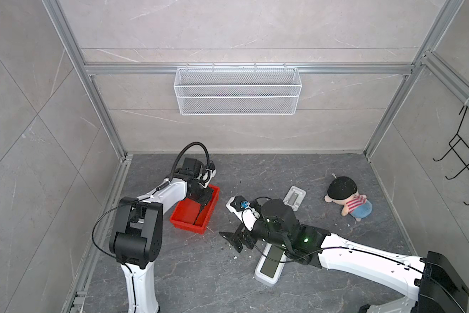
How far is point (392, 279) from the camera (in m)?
0.464
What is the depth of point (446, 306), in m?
0.412
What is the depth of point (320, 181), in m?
1.135
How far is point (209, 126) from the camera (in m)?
1.165
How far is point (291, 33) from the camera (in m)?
0.859
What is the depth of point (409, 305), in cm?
51.3
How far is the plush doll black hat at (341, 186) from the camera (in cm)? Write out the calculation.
Edges: (327, 191), (355, 182)
True span ≈ 11.0 cm
Span in the image = √((355 − 327)² + (191 − 182)²) = 29 px
Focal length ≈ 260 px
Depth = focal length × true span / span in the image = 260 × 11.0 / 29 = 98.6 cm
